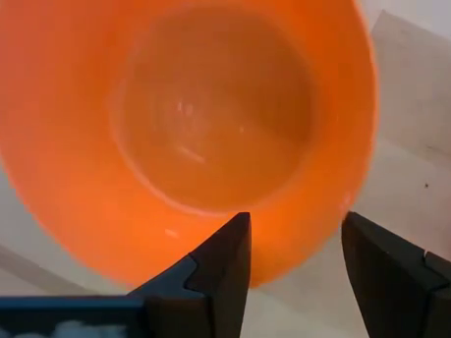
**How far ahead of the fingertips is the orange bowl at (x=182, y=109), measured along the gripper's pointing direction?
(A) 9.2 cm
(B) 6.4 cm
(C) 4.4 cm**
(C) 4.4 cm

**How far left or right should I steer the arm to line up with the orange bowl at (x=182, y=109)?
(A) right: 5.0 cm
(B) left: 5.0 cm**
(B) left: 5.0 cm

